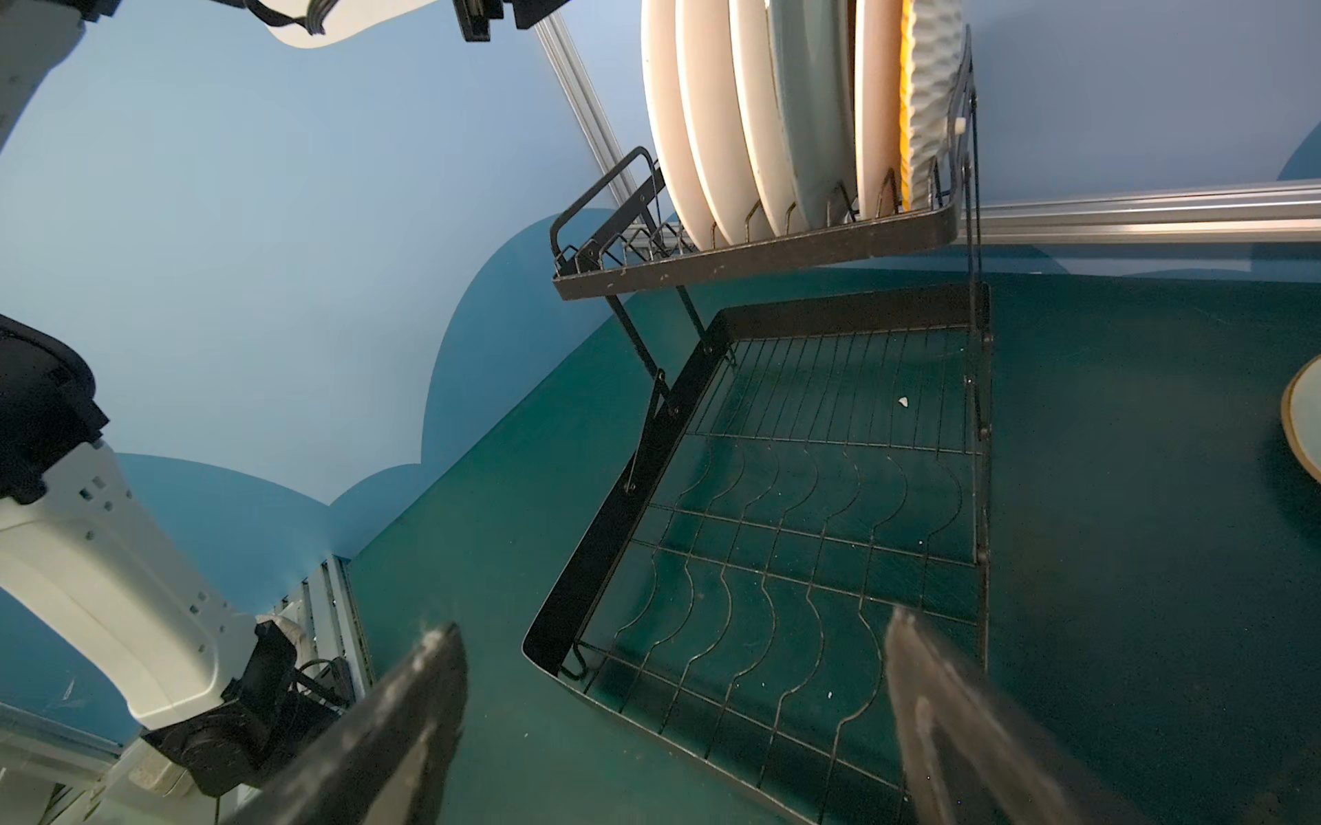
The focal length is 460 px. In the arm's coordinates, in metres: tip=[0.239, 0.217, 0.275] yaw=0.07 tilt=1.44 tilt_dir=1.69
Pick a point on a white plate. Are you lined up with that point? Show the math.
White plate: at (709, 90)
Going straight down, the gripper lands: below the image
Offset right in the image ≈ 0.052 m
Offset up in the image ≈ 0.204 m
Image right, in the arm's axes = (cos(yaw), sin(yaw)) = (cos(0.07), sin(0.07)) = (0.998, 0.070)
Image up, in the arm's axes = (-sin(yaw), cos(yaw)) = (-0.070, 0.998)
Move = offset right × image right + offset up × image up = 0.052 × (0.998, 0.070) + 0.204 × (-0.070, 0.998) = (0.038, 0.207) m
New position = tip + move = (0.239, 0.217) + (0.038, 0.207) = (0.277, 0.424) m
Distance to move = √(0.038² + 0.207²) = 0.210 m
Lined up (within 0.02 m)? 0.210 ≥ 0.02, so no
